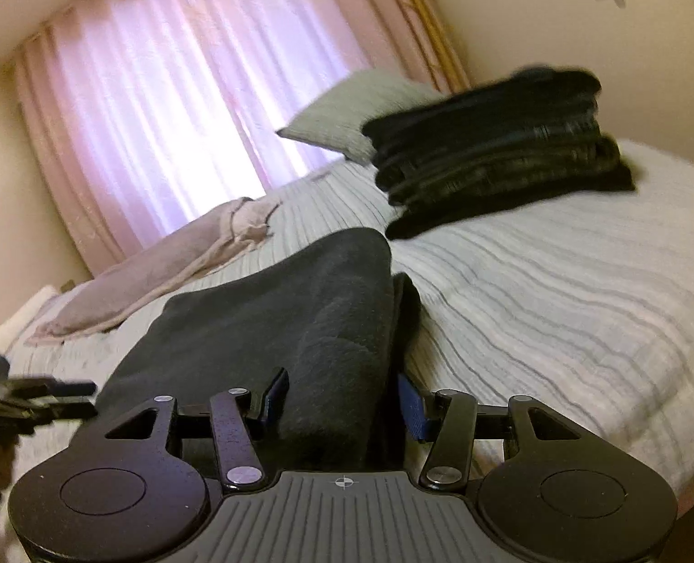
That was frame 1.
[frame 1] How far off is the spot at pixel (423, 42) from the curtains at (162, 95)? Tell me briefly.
1.58 meters
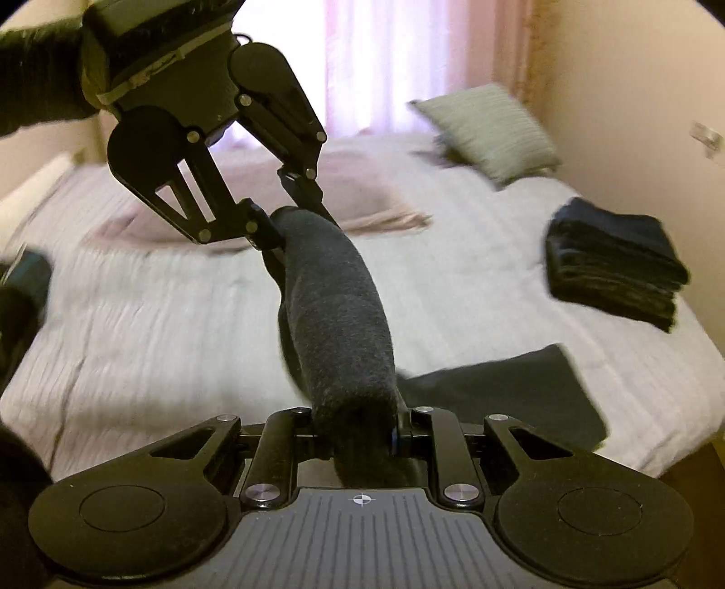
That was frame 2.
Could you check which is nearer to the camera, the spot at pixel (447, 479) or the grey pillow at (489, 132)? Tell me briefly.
The spot at pixel (447, 479), by the look of it.
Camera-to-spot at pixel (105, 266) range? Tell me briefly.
Its depth is about 0.52 meters.
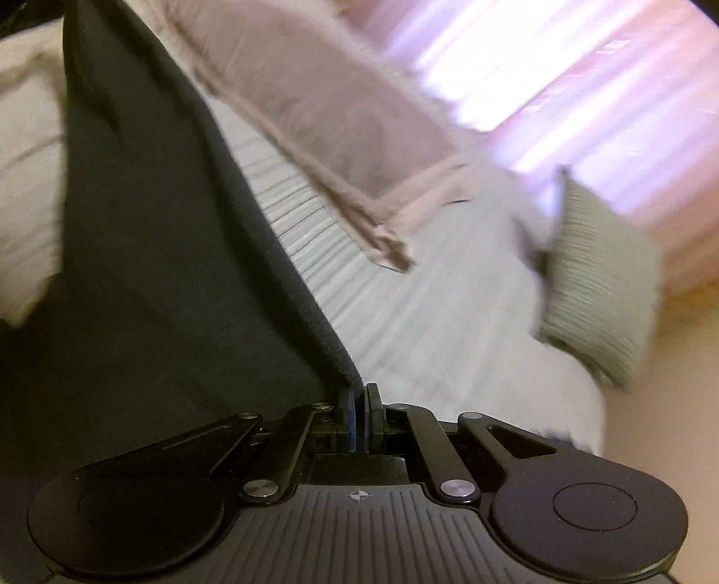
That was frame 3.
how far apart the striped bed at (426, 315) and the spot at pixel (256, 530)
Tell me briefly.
It's about 0.41 meters.
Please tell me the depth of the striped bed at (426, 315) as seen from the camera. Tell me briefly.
Looks like 0.44 meters.
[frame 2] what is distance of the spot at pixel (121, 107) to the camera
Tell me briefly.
It's 0.15 meters away.
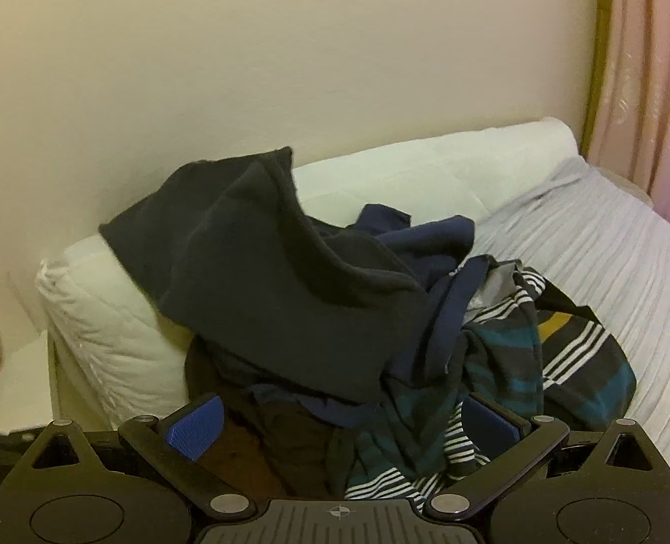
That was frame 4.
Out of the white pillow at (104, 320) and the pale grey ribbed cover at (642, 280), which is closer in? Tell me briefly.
It's the white pillow.
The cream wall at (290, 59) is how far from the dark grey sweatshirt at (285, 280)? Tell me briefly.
Estimated: 0.38 meters.
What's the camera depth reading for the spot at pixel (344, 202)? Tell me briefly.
Looks like 0.55 meters.
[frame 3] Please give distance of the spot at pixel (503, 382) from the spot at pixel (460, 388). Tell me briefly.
0.09 meters or so.
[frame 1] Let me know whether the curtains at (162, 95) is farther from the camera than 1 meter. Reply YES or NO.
YES
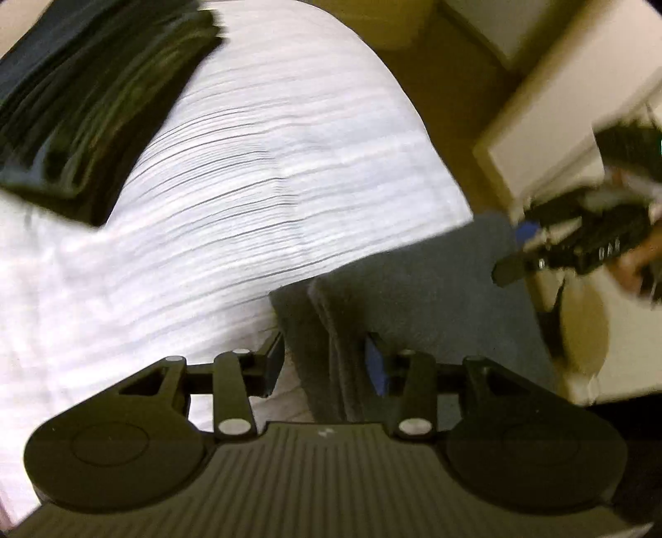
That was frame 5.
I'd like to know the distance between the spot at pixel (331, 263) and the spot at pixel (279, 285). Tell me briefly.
Looks like 0.05 meters.
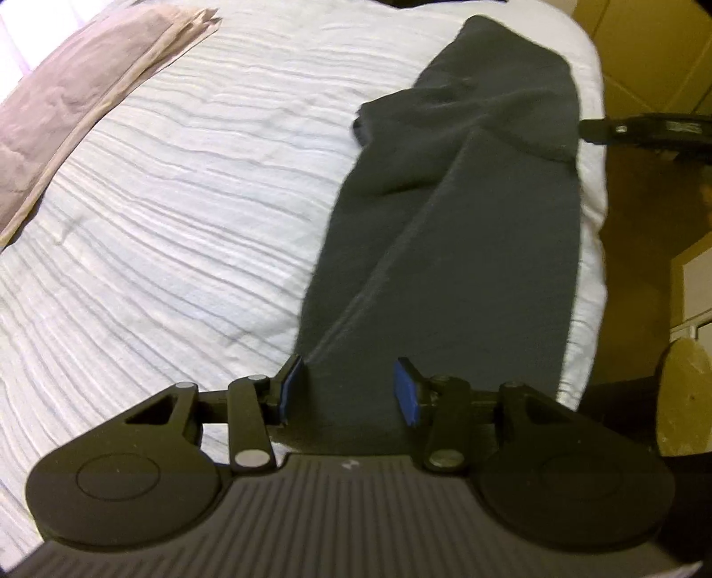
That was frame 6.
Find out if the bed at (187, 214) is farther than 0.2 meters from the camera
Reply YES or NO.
YES
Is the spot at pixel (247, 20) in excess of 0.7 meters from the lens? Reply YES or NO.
NO
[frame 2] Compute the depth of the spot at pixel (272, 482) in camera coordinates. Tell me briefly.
That's 0.06 meters.
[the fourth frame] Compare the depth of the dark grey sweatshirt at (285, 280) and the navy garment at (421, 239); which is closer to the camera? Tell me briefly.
It's the dark grey sweatshirt.
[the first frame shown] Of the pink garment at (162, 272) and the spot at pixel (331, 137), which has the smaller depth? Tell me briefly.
Going with the pink garment at (162, 272).
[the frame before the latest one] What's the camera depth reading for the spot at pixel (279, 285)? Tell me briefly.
Somewhere near 0.25 meters.
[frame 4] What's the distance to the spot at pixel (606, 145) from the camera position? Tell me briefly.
It's about 1.06 meters away.
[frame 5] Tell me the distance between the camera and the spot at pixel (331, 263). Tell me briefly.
Around 0.26 meters.
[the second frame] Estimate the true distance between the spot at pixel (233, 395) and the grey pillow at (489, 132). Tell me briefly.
The distance is about 0.92 meters.
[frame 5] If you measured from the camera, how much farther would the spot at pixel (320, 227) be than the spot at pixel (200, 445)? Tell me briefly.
Estimated 0.22 meters.
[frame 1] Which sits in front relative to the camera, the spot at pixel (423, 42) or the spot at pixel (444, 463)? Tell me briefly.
The spot at pixel (444, 463) is nearer the lens.
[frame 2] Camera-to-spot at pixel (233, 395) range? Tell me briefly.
The depth is 0.35 meters.
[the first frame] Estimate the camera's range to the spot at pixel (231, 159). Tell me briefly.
That's 1.78 meters.
